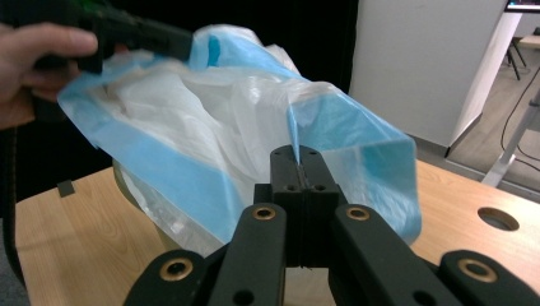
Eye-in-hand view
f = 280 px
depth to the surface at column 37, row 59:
21.2 centimetres
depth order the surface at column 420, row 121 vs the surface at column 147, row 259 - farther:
The surface at column 420, row 121
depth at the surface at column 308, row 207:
7.9 centimetres
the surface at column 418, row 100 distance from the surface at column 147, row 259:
180.1 centimetres
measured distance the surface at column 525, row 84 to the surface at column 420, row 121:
216.1 centimetres
